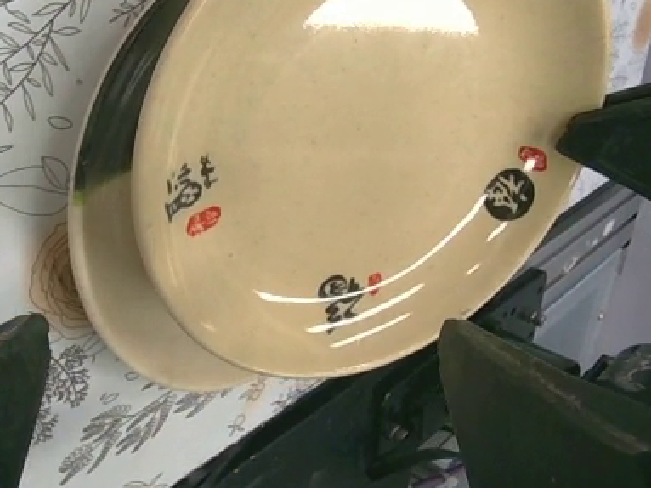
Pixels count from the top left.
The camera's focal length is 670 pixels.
Operator: How far into the scene is the plate @ x=381, y=130, counting from the camera in m?
Robot: Approx. 0.207 m.
Operator: The point at x=384, y=153 and the point at x=51, y=143: which of them is farther from the lens?
Robot: The point at x=384, y=153.
Operator: Which one is more in the foreground, the point at x=609, y=303 or the point at x=323, y=361?
Robot: The point at x=323, y=361.
Operator: Camera-to-point at x=169, y=342 range in m?
Robot: Approx. 0.214 m.
